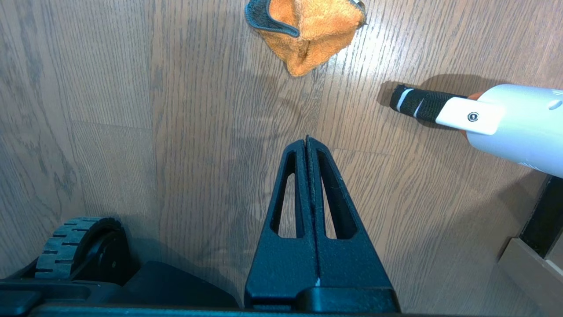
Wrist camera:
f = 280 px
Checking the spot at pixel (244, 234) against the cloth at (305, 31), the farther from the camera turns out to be the spot at pixel (244, 234).
